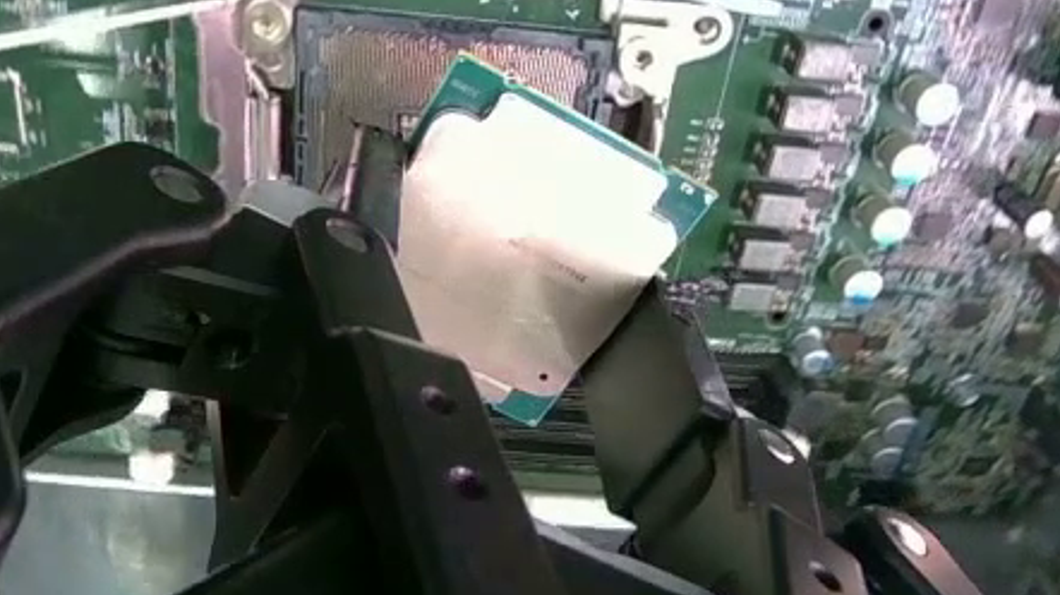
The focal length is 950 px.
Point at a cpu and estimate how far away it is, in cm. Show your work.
Pixel: (540, 255)
Opposite edges: (404, 178), (625, 314)
Span in pixels = √((625 − 404)² + (314 − 178)²) = 259 px
Physical span ≈ 4.2 cm
Depth = focal length × physical span / span in pixels = 950 × 4.2 / 259 = 15.4 cm
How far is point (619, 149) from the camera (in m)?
0.140
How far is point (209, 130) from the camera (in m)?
0.191
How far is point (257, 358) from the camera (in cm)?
10.6
